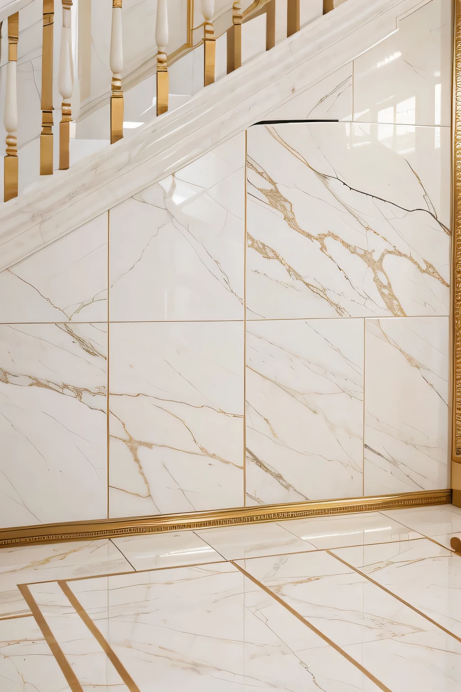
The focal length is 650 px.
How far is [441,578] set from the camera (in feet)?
7.32

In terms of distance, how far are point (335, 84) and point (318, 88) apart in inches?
3.2

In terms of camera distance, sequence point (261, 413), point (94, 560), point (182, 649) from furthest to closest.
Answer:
point (261, 413)
point (94, 560)
point (182, 649)

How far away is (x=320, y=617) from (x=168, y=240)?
1.50 m

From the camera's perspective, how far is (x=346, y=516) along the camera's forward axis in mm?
2885

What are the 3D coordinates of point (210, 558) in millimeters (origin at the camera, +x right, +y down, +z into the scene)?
(-72, 787, 2389)

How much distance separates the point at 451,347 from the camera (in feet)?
10.0

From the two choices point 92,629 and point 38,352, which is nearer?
point 92,629

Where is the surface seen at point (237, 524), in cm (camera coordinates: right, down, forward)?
(3, 76, 276)

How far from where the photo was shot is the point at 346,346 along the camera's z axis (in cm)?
290

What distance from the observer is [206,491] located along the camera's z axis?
107 inches

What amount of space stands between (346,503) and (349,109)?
1.74m

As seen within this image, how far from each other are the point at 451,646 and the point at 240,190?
5.98ft

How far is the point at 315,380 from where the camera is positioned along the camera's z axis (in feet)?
9.40

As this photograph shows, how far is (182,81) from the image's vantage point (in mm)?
2711

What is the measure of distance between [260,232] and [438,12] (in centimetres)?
131

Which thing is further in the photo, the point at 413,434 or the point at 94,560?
the point at 413,434

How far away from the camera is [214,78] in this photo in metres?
2.54

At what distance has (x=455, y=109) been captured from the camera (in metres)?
2.93

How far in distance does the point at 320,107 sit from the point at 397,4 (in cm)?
58

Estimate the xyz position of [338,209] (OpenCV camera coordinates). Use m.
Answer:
(0.47, -0.60, 2.84)

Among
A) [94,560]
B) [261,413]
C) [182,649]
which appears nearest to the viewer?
[182,649]

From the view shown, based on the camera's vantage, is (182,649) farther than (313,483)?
No
